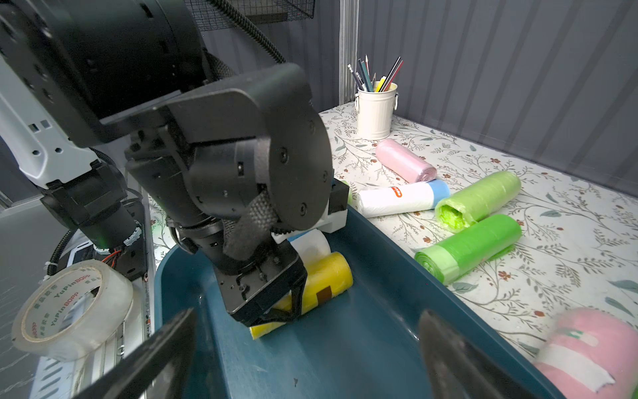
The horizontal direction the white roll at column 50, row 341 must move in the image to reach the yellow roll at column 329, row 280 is right.
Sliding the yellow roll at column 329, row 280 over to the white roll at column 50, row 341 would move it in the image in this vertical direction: down.
